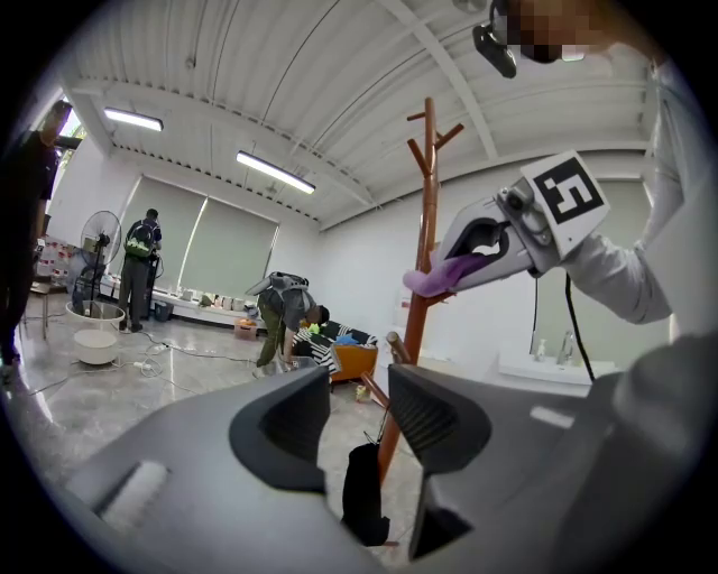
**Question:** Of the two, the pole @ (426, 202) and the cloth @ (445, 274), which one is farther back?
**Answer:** The pole.

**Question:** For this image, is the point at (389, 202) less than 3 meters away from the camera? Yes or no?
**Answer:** yes

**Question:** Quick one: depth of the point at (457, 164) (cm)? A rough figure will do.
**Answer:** About 153 centimeters.

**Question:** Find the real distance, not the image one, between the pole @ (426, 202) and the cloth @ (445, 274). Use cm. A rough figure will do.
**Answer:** I'd say 22 centimeters.

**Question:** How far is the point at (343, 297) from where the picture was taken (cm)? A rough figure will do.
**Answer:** Depth: 281 centimeters.

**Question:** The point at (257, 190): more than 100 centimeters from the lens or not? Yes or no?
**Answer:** yes

